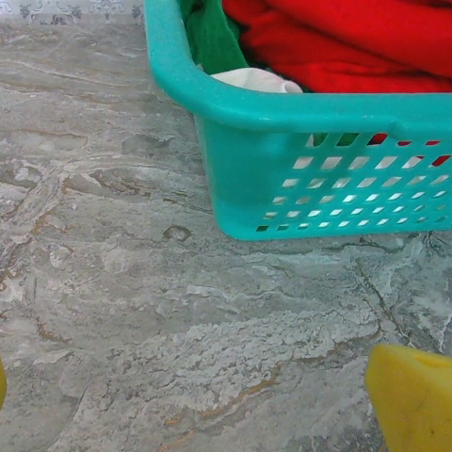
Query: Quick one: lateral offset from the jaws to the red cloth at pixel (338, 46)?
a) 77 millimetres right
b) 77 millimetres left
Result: a) 77 millimetres right
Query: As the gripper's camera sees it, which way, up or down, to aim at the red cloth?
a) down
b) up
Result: b) up
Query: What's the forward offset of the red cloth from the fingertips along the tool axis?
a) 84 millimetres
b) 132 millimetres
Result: b) 132 millimetres
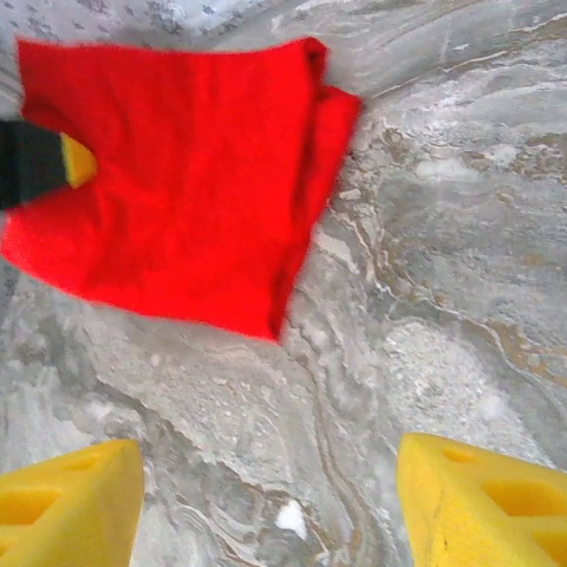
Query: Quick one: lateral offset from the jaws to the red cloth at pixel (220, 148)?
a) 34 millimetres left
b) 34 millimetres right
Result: a) 34 millimetres left
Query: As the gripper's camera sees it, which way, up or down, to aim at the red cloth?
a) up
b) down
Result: a) up
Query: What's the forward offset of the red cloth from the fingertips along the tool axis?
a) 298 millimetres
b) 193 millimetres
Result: a) 298 millimetres
